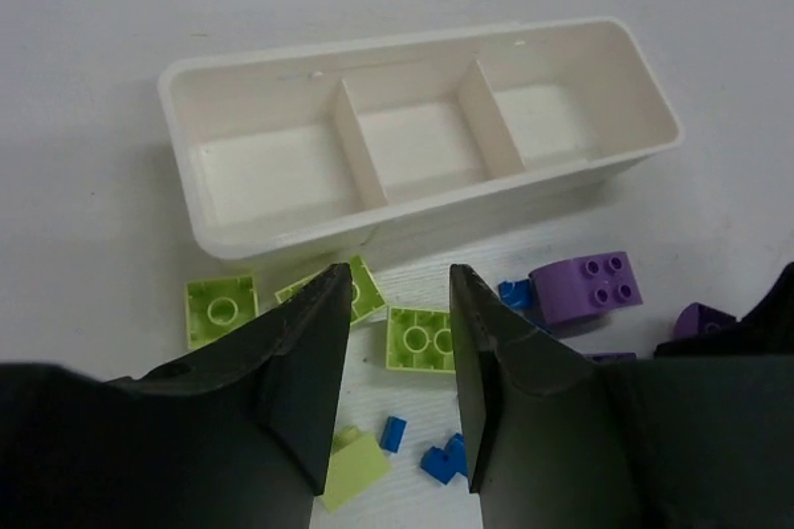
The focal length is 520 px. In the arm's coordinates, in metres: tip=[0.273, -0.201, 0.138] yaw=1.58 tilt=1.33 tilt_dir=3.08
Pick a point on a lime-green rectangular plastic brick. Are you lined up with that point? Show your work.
Lime-green rectangular plastic brick: pixel (366, 302)
Spot straight below the gripper: (341, 353)
Gap right in the picture ~ 0.008 m
Gap up in the picture ~ 0.023 m
Picture right, in the arm's axes = (cos(yaw), sin(yaw)) = (cos(1.58), sin(1.58)) = (-0.009, 1.000)
Picture up, in the arm's axes = (-sin(yaw), cos(yaw)) = (-1.000, -0.009)
Move = gap right * picture right + gap up * picture up = 0.008 * (-0.009, 1.000) + 0.023 * (-1.000, -0.009) = (-0.023, 0.008) m
Target = tip + move = (0.273, -0.201) + (-0.023, 0.008) = (0.250, -0.193) m
Length of the move = sqrt((-0.023)**2 + 0.008**2) = 0.024 m
Lined up (within 0.02 m)? 0.024 >= 0.02, so no
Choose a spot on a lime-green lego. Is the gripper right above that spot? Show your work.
Lime-green lego: pixel (419, 344)
Spot straight below the gripper: (341, 353)
Gap right in the picture ~ 0.037 m
Gap up in the picture ~ 0.005 m
Picture right, in the arm's axes = (cos(yaw), sin(yaw)) = (cos(1.58), sin(1.58)) = (-0.009, 1.000)
Picture up, in the arm's axes = (-sin(yaw), cos(yaw)) = (-1.000, -0.009)
Move = gap right * picture right + gap up * picture up = 0.037 * (-0.009, 1.000) + 0.005 * (-1.000, -0.009) = (-0.005, 0.037) m
Target = tip + move = (0.273, -0.201) + (-0.005, 0.037) = (0.268, -0.164) m
Length of the move = sqrt((-0.005)**2 + 0.037**2) = 0.037 m
Lined up (within 0.02 m)? 0.037 >= 0.02, so no
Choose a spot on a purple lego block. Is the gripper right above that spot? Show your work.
Purple lego block: pixel (581, 287)
Spot straight below the gripper: (341, 353)
Gap right in the picture ~ 0.122 m
Gap up in the picture ~ 0.035 m
Picture right, in the arm's axes = (cos(yaw), sin(yaw)) = (cos(1.58), sin(1.58)) = (-0.009, 1.000)
Picture up, in the arm's axes = (-sin(yaw), cos(yaw)) = (-1.000, -0.009)
Move = gap right * picture right + gap up * picture up = 0.122 * (-0.009, 1.000) + 0.035 * (-1.000, -0.009) = (-0.036, 0.122) m
Target = tip + move = (0.273, -0.201) + (-0.036, 0.122) = (0.237, -0.079) m
Length of the move = sqrt((-0.036)**2 + 0.122**2) = 0.127 m
Lined up (within 0.02 m)? 0.127 >= 0.02, so no
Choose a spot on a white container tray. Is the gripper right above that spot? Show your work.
White container tray: pixel (308, 147)
Spot straight below the gripper: (341, 353)
Gap right in the picture ~ -0.028 m
Gap up in the picture ~ 0.115 m
Picture right, in the arm's axes = (cos(yaw), sin(yaw)) = (cos(1.58), sin(1.58)) = (-0.009, 1.000)
Picture up, in the arm's axes = (-sin(yaw), cos(yaw)) = (-1.000, -0.009)
Move = gap right * picture right + gap up * picture up = -0.028 * (-0.009, 1.000) + 0.115 * (-1.000, -0.009) = (-0.115, -0.029) m
Target = tip + move = (0.273, -0.201) + (-0.115, -0.029) = (0.158, -0.230) m
Length of the move = sqrt((-0.115)**2 + (-0.029)**2) = 0.119 m
Lined up (within 0.02 m)? 0.119 >= 0.02, so no
